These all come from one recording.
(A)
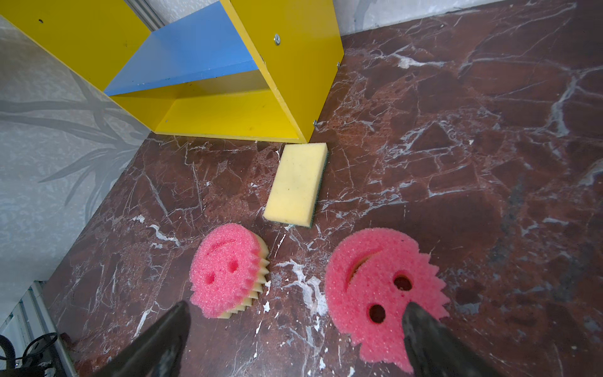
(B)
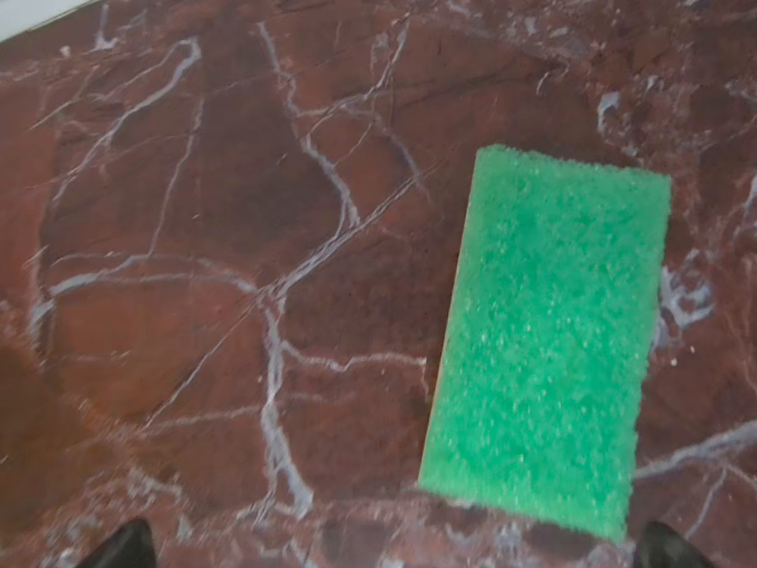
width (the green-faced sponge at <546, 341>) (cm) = 6.8
